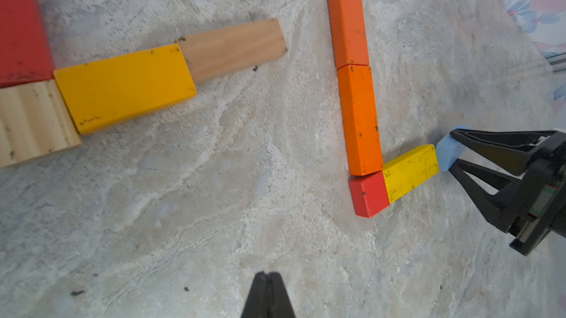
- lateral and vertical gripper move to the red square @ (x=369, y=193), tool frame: Right 8.5 cm; down 4.5 cm
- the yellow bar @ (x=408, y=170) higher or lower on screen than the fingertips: Higher
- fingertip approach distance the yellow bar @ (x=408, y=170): 14.1 cm
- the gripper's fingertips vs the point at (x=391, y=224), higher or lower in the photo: Lower
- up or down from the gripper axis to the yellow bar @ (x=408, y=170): Down
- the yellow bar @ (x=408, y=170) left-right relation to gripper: Right
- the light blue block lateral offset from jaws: Right 20.0 cm
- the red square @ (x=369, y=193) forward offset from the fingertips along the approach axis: 10.8 cm
